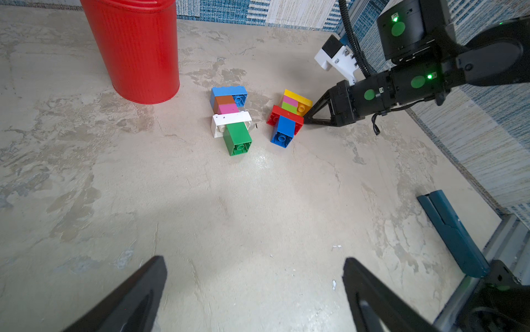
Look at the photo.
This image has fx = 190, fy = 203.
(1) to reach the yellow brick at pixel (302, 100) the gripper should move how much each direction in its frame
Solution: Seen from the gripper's frame, the fingertips reach the yellow brick at pixel (302, 100) by moving 97 mm to the right, 17 mm up and 337 mm forward.
